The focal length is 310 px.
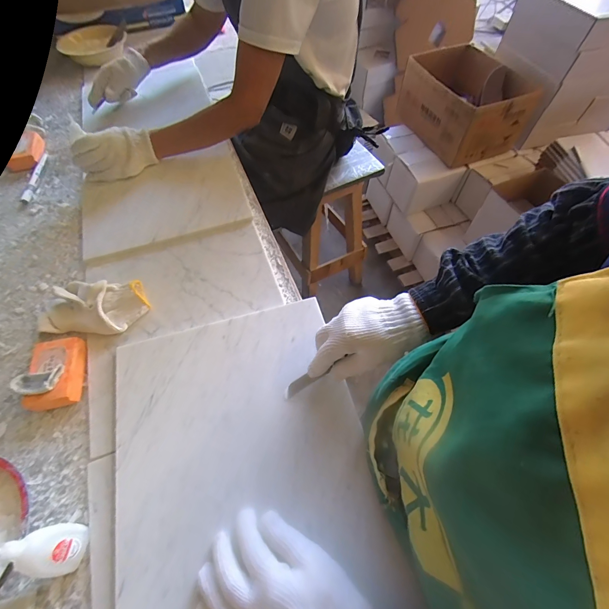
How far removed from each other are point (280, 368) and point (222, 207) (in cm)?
34.4

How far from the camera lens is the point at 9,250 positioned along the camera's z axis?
1.864ft

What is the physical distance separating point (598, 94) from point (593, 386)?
155.5 centimetres

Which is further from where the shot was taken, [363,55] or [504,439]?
[363,55]

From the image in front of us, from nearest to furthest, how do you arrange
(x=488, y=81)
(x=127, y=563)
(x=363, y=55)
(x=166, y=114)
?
(x=127, y=563), (x=166, y=114), (x=488, y=81), (x=363, y=55)

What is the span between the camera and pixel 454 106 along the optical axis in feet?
3.293

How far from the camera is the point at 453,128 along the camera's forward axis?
41.57 inches

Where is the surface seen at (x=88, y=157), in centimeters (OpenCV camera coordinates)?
(-39.8, -27.2, 58.1)

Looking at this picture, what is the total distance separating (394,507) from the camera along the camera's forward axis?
32.6 cm

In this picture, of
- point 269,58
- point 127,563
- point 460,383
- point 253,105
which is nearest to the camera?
point 460,383

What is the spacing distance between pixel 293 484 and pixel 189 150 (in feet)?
2.106

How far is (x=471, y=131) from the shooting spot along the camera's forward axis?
3.459 ft

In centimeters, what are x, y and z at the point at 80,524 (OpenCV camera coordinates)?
(-25.6, 25.1, 35.9)

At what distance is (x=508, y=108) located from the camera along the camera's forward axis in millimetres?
1039

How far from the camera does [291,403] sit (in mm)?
416

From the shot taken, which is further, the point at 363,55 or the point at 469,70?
the point at 363,55

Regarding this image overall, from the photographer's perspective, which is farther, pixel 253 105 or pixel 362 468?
pixel 253 105

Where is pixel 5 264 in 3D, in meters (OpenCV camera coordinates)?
(-0.526, -0.070, 0.554)

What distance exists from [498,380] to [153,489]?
38.8 centimetres

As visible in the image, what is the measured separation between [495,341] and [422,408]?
98 mm

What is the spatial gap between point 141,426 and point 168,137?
1.772 ft

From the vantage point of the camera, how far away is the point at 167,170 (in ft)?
2.087

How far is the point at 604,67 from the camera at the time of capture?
1033 millimetres
